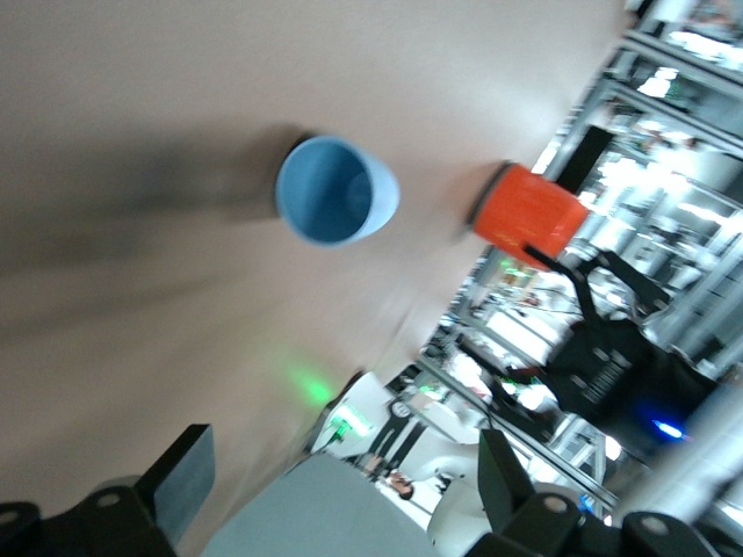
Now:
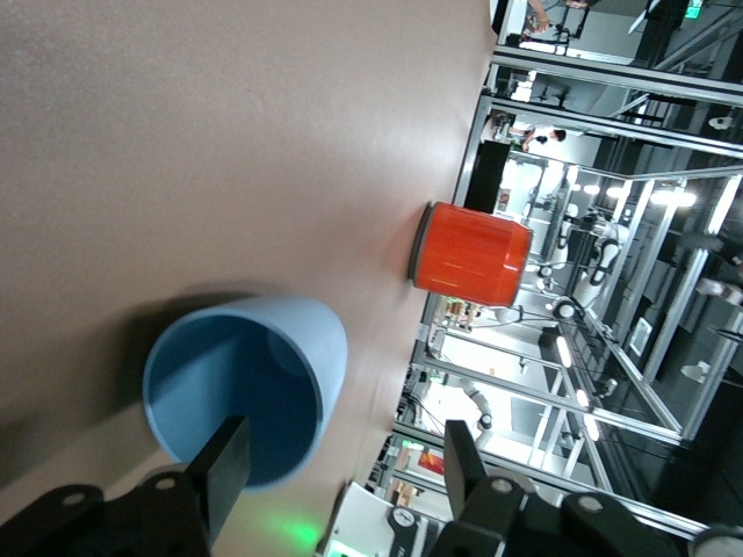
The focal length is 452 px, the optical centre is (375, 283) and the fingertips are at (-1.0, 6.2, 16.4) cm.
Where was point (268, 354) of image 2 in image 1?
[343, 198]
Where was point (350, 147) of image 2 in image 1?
[440, 83]
